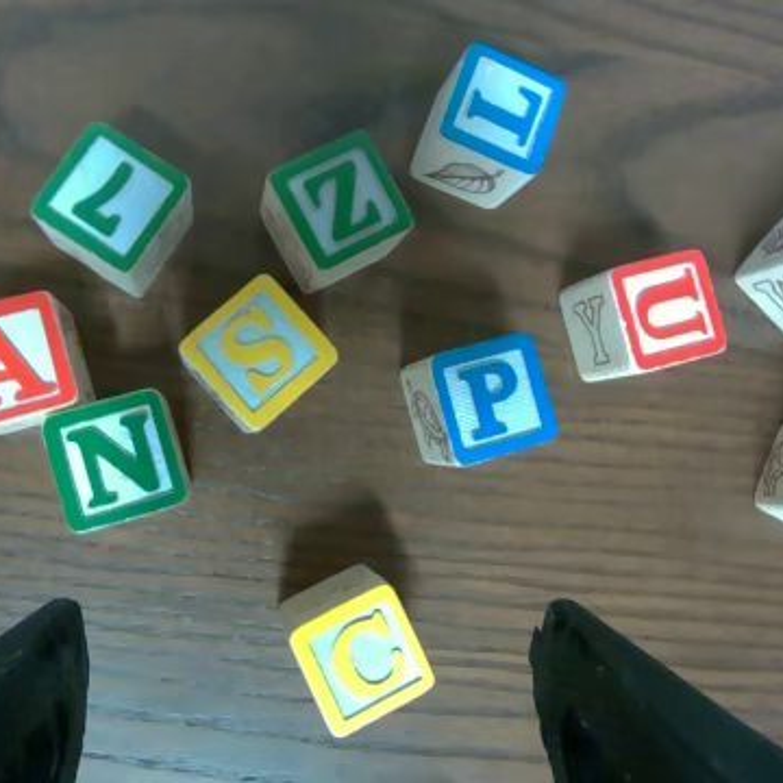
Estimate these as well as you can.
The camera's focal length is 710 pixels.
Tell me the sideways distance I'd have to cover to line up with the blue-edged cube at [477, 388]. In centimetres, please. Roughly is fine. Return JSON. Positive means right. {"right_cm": 5}
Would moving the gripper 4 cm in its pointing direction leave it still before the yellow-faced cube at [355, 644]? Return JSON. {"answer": true}
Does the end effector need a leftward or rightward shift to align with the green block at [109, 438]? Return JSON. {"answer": "left"}
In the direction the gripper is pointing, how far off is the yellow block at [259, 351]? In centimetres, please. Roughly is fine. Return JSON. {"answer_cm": 10}
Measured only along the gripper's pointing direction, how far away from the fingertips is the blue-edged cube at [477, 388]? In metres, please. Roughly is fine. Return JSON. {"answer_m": 0.10}
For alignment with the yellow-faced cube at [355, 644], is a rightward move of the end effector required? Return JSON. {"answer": true}
